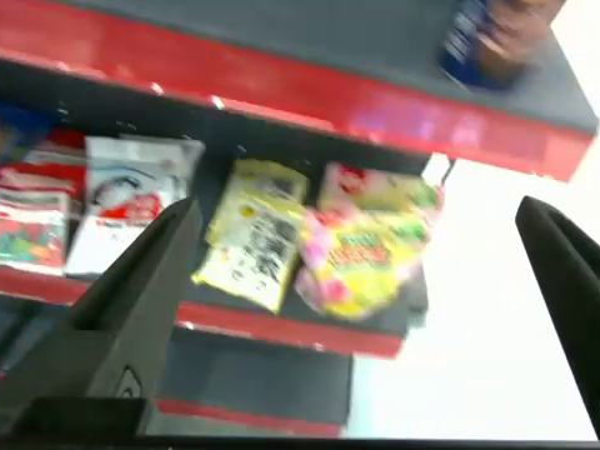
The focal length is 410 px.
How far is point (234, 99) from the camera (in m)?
0.284
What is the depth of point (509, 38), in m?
0.258
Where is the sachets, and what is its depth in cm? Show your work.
Position in the image: (249, 238)
Edges: (211, 229), (294, 261)
Span in pixels = sqrt((294 - 211)**2 + (261 - 229)**2) = 89 px
Physical span ~ 14.2 cm
Distance from the camera = focal length * physical span / span in pixels = 410 * 14.2 / 89 = 65.4 cm
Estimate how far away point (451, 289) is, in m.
1.294
